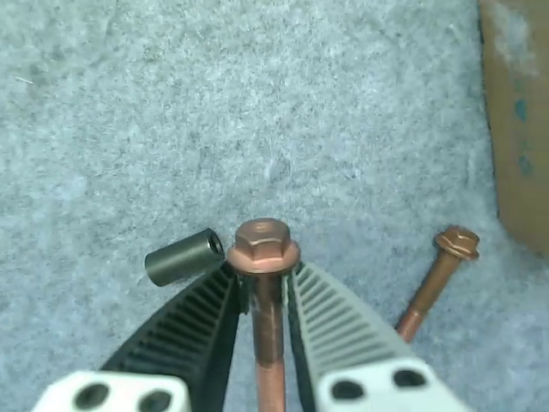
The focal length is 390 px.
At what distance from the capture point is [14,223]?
0.630 ft

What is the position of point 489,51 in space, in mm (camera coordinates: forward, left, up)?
(156, -86, 62)

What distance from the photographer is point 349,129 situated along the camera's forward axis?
17.3 cm

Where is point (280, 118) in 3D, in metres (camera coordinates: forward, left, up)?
(0.172, -0.002, 0.038)

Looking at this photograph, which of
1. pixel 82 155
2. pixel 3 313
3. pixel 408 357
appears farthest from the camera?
pixel 3 313

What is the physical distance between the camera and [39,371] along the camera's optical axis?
220 millimetres

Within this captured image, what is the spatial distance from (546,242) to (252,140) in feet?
0.415

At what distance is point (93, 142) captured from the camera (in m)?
0.179

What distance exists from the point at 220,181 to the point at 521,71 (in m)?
0.127

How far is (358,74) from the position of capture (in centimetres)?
16.6

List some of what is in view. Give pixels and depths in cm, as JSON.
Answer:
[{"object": "loose sleeve", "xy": [184, 257], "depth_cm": 18.0}]

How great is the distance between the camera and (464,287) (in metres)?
0.196

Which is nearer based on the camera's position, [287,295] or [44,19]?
[287,295]

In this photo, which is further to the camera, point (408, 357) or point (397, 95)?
point (397, 95)

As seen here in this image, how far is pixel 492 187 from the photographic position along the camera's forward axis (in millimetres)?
180

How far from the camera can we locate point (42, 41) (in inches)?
6.52

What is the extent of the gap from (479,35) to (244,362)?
19.4 centimetres

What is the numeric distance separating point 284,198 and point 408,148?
0.061 meters
